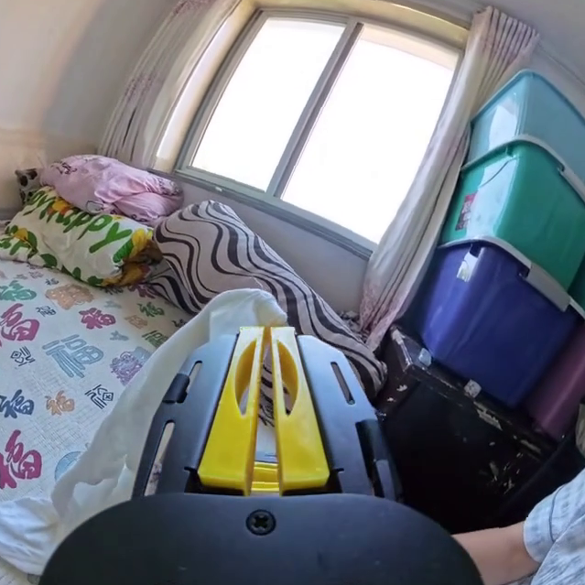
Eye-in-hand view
Prompt: Depth-wise, which is further back, point [74, 338] or the pillows @ [92, 225]?
Response: pillows @ [92, 225]

Prompt: I'd like to know which is nearer the camera: point [319, 244] or point [165, 158].
Response: point [319, 244]

Prompt: How far is point [195, 115] from where the picture was taken, in centimetres?
Response: 182

Prompt: Using depth, how far is the pillows @ [92, 225] from point [74, 338], in centimetres?
Response: 73

Prompt: Depth reading at point [171, 168], in centimetres?
Response: 189

